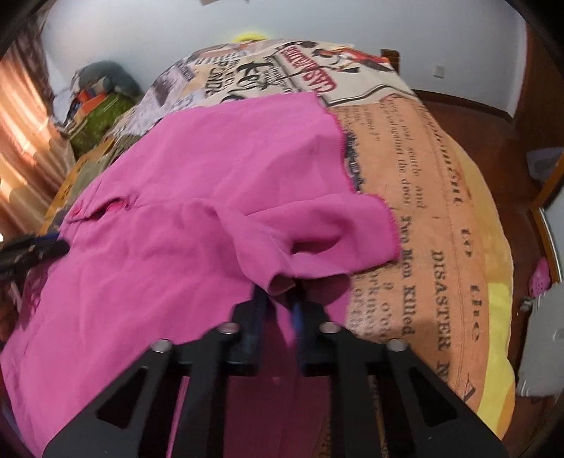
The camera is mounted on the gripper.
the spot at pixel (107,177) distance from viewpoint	0.186 metres
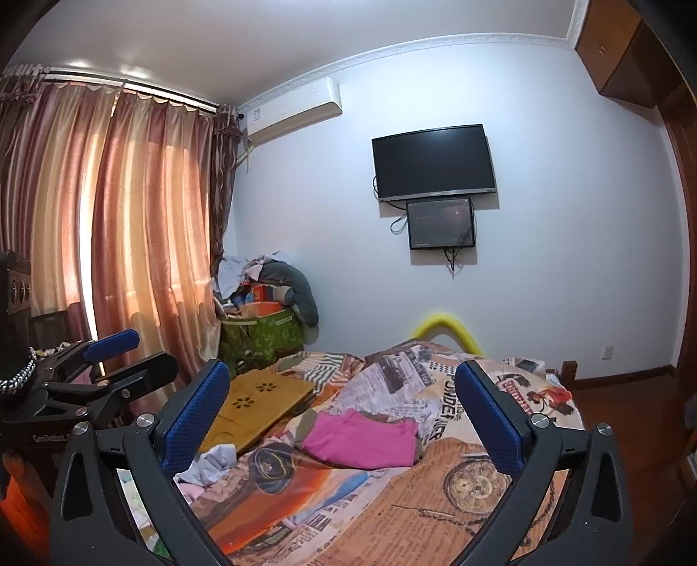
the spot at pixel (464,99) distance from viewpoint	1.267 metres
